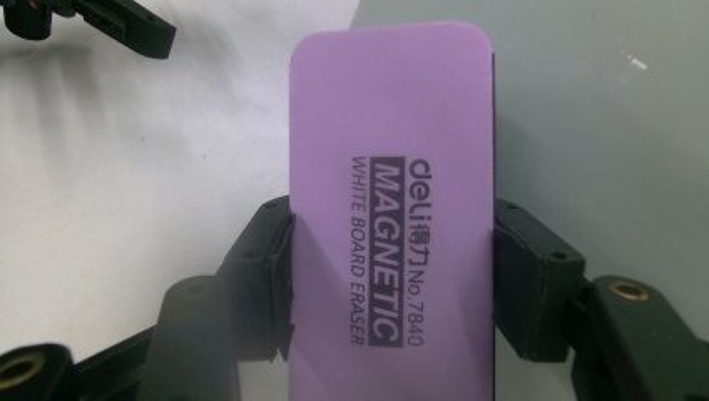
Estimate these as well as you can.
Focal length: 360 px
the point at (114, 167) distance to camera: 20.8 centimetres
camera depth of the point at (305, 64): 8.0 centimetres
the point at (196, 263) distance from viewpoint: 17.6 centimetres
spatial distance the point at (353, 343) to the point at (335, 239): 2.3 centimetres
